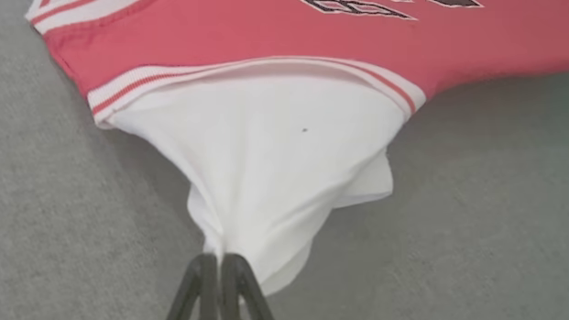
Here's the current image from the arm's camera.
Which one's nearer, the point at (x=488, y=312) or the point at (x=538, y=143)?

point at (x=488, y=312)

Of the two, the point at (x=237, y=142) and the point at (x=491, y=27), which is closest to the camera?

point at (x=237, y=142)

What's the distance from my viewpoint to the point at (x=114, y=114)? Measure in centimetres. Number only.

17.9

